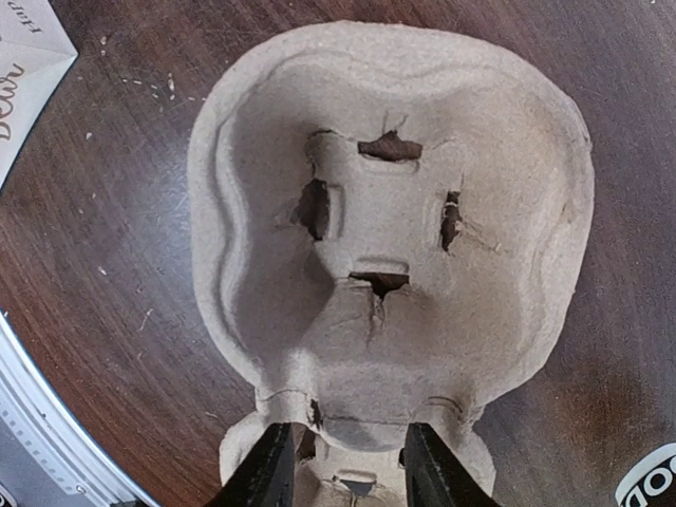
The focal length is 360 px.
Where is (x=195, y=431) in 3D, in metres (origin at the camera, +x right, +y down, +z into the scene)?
(-0.079, 0.097, 0.166)

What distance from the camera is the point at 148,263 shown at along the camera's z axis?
0.14m

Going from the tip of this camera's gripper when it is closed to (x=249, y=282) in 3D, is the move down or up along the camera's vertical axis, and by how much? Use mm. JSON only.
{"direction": "up", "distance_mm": 46}

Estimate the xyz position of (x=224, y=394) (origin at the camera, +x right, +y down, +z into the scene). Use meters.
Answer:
(-0.057, 0.069, 0.156)

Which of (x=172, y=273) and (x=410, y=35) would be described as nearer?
(x=410, y=35)

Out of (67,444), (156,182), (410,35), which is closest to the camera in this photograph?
(410,35)

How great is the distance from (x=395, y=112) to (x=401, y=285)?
0.07m

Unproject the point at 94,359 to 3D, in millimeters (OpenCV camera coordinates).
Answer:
(-139, 61, 161)

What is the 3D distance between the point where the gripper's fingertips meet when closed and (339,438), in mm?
15

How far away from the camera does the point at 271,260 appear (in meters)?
0.11

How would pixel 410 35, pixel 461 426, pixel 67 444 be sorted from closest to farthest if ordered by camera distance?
1. pixel 410 35
2. pixel 461 426
3. pixel 67 444

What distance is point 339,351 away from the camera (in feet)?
0.34

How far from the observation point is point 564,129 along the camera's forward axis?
0.236 ft

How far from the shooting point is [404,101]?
0.08 m

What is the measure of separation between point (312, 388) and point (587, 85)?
15.0cm

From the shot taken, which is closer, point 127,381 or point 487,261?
point 487,261

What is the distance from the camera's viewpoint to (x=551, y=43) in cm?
10.4

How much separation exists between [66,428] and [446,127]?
0.30 m

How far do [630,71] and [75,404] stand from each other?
350 mm

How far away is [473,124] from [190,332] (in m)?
0.14

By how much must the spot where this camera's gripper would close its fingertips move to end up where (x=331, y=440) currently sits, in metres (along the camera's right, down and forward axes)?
(-0.006, 0.008, 0.015)

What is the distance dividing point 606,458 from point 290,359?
0.669ft

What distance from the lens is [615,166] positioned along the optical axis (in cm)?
11.3

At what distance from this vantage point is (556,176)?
3.08 inches

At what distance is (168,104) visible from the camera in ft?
0.40

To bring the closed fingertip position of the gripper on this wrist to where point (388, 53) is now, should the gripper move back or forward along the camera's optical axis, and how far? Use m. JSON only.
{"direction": "back", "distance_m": 0.021}

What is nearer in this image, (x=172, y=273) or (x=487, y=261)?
(x=487, y=261)
